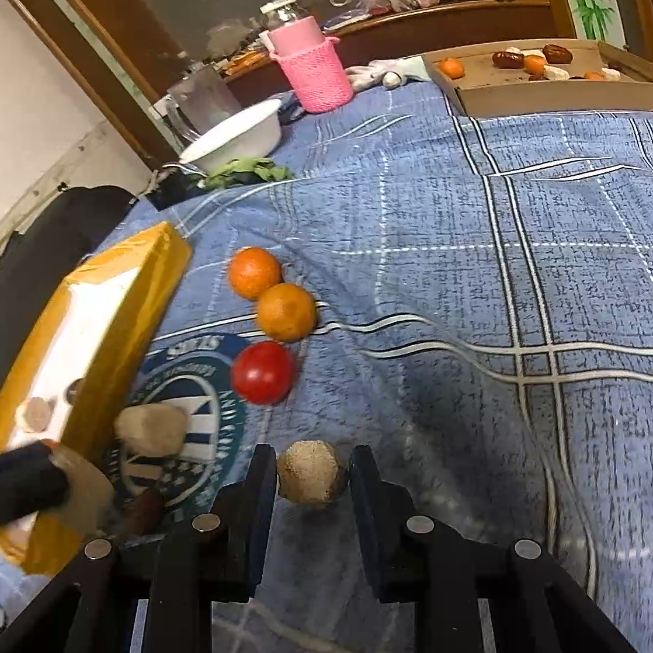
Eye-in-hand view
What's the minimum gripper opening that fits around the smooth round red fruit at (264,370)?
3.1 centimeters.

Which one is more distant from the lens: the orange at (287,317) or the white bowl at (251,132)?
The white bowl.

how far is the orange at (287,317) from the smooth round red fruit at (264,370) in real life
3.0 centimeters.

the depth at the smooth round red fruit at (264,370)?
16.7 centimeters.

